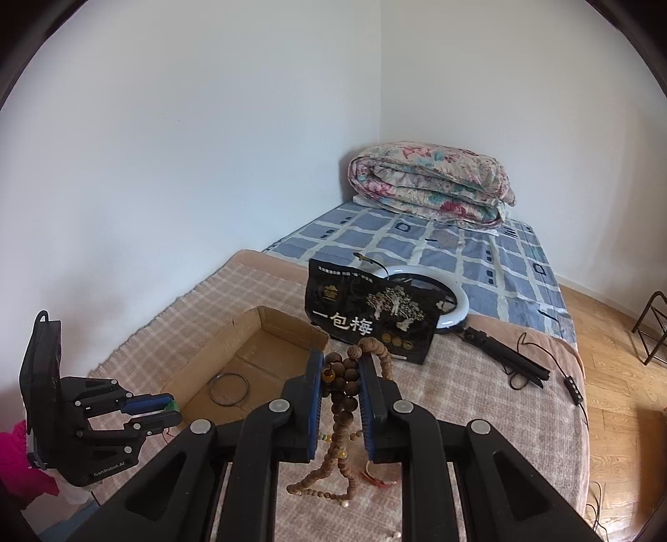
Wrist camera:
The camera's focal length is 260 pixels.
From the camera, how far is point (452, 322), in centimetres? 49.0 cm
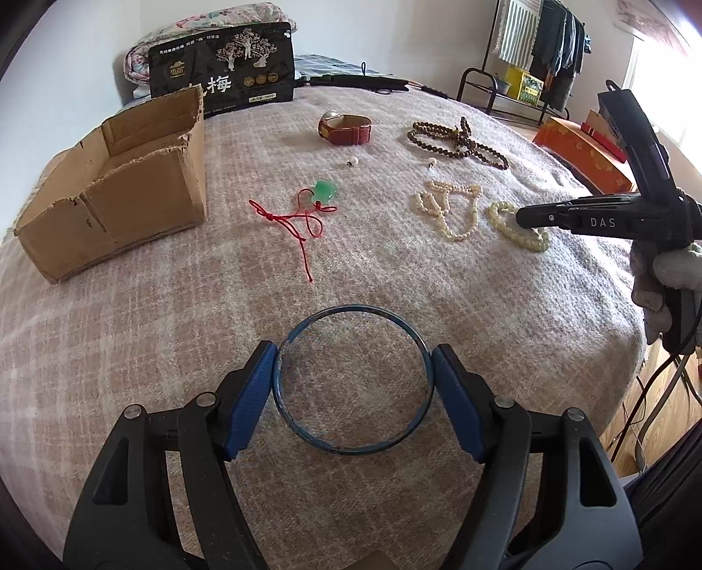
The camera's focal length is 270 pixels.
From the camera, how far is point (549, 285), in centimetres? 16.4 cm
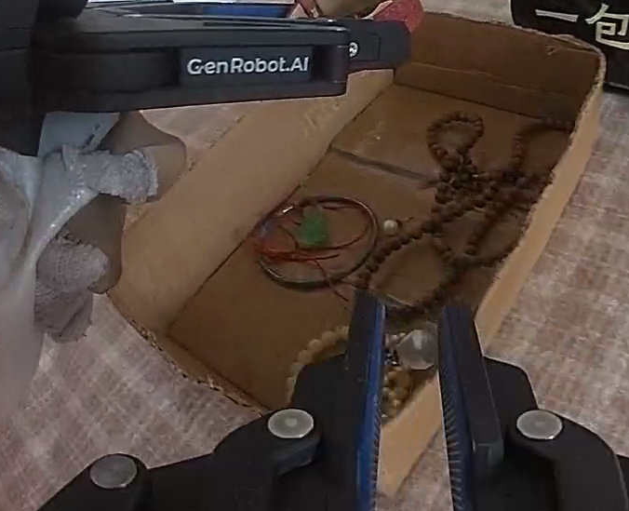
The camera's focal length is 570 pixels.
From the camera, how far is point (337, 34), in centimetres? 14.8 cm
